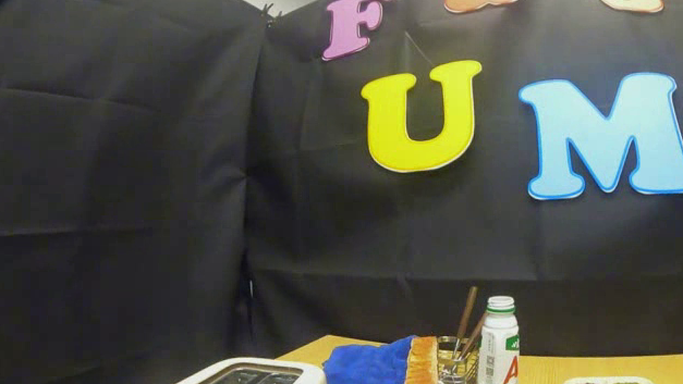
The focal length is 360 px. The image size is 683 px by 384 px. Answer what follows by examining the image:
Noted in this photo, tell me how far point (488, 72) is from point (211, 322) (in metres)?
1.083

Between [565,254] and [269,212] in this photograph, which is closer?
[565,254]

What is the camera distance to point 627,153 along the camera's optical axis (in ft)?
1.704

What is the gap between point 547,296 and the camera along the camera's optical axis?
0.582 m

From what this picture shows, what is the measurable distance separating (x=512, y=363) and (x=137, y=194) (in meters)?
0.941

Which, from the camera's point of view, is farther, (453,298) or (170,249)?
(170,249)

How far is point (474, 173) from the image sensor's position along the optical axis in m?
0.724

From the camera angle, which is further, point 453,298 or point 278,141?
point 278,141

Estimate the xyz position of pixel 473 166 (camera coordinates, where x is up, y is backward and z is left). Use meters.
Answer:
(0.069, -0.729, -0.277)

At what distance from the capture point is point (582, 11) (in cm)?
61.4

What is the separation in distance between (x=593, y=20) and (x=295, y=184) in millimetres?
932

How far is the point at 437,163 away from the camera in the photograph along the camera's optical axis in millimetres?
781

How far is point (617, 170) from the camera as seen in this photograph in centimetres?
52.9

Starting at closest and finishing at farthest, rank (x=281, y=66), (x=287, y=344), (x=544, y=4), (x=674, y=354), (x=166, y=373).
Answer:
1. (x=674, y=354)
2. (x=544, y=4)
3. (x=166, y=373)
4. (x=287, y=344)
5. (x=281, y=66)

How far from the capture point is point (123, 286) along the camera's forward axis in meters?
0.766

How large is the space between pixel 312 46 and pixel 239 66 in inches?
10.25

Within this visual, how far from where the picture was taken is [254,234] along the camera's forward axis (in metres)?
1.117

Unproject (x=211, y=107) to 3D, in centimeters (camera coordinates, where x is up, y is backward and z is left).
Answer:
(32.1, -106.3, 42.0)

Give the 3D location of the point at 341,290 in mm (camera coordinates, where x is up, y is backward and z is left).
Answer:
(-289, -888, 6)

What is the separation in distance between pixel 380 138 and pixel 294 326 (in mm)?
655

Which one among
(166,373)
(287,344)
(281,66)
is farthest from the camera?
(281,66)

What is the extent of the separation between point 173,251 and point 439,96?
83.0cm

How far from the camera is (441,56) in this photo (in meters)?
0.829
